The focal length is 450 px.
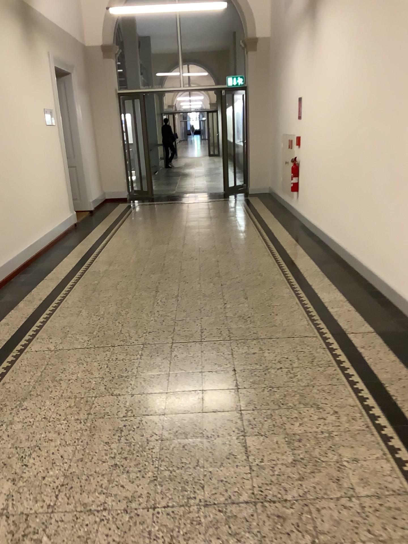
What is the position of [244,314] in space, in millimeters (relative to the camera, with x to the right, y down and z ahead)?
(310, 346, 3555)

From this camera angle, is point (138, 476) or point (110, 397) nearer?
point (138, 476)

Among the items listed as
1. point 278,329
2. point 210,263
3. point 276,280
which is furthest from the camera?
point 210,263

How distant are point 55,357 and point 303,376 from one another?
5.29 ft

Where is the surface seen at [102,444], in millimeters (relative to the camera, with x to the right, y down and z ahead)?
(-488, 824, 2152)

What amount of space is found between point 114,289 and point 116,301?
0.33 metres

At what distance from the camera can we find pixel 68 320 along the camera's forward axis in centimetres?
358

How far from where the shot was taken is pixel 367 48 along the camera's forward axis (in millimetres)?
3922

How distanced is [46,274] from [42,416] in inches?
104

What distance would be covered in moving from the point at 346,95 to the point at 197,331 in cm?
289

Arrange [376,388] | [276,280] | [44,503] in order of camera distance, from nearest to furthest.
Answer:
1. [44,503]
2. [376,388]
3. [276,280]

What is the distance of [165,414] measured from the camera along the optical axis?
7.72ft

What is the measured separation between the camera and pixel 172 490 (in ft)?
6.09

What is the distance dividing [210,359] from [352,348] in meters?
0.92

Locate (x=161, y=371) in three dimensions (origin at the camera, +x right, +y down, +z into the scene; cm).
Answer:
(-26, 62, 276)

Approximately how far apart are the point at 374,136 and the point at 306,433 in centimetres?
273

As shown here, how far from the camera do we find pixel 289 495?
5.90 feet

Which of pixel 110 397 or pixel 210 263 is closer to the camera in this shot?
pixel 110 397

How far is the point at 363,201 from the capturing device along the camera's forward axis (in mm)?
4184

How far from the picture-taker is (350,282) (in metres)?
4.09

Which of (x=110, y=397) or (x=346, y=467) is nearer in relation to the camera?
(x=346, y=467)

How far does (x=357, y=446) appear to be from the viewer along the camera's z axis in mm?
2049

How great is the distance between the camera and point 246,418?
2287mm
